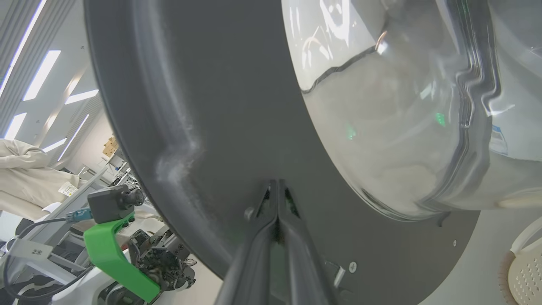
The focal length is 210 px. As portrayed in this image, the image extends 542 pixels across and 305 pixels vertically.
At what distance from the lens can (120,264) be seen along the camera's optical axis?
250mm

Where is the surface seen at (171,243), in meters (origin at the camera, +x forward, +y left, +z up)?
(0.291, 0.143, -0.129)

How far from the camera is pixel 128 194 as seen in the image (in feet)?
0.989

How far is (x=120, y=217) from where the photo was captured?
0.286 meters

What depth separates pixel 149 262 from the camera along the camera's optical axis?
0.276 meters

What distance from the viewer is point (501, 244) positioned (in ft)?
1.344

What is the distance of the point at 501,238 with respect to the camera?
41.6 centimetres

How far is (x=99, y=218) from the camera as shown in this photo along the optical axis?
278 mm

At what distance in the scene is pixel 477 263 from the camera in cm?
41.4

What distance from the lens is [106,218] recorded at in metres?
0.279
